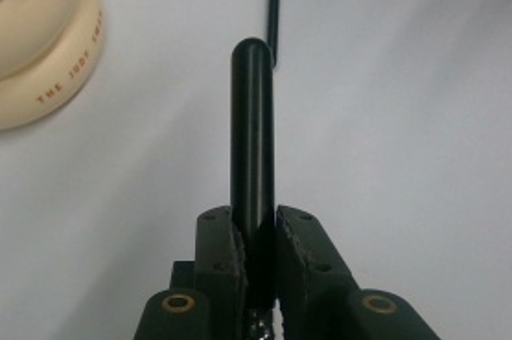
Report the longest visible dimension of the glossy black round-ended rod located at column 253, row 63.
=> ~6.1 centimeters
